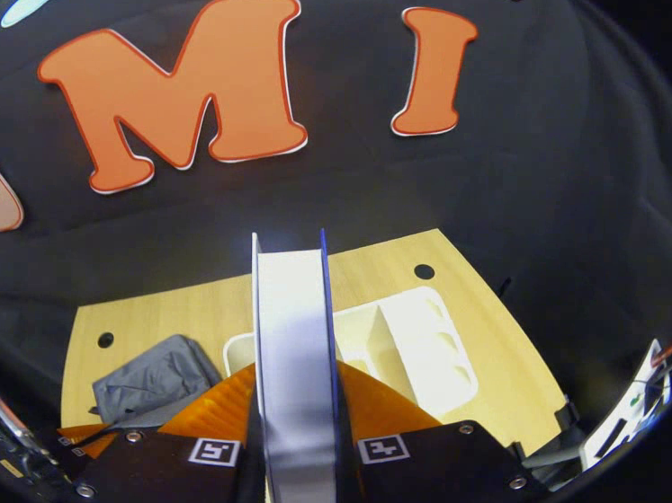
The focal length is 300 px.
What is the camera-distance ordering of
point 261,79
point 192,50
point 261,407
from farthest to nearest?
point 261,79
point 192,50
point 261,407

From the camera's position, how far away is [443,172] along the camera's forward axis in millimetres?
562

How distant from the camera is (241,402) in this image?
3.73 inches

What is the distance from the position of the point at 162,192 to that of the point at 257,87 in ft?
0.806

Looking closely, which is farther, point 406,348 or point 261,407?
point 406,348

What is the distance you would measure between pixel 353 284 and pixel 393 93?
0.485 meters

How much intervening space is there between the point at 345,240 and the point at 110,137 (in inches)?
22.19

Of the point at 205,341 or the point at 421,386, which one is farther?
the point at 205,341

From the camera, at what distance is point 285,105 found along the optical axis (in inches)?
13.22

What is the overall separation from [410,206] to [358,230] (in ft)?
0.455

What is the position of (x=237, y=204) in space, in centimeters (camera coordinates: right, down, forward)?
(-17.2, -9.5, 47.7)

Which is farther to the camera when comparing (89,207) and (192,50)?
(89,207)

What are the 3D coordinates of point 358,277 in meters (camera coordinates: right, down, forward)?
(0.057, 0.074, 0.710)

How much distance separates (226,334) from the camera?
57.2 centimetres

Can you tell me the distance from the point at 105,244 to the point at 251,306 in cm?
36.4

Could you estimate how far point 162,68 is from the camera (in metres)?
0.222

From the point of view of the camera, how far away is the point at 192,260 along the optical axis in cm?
56.8

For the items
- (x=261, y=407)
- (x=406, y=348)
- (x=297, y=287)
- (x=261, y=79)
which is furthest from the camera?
(x=406, y=348)

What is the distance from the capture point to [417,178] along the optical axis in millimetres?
555

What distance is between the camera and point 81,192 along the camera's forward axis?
0.324 metres

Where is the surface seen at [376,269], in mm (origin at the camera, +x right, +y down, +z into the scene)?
(105, 51, 734)

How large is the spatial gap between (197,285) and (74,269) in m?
0.325

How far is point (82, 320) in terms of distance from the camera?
1.792 feet
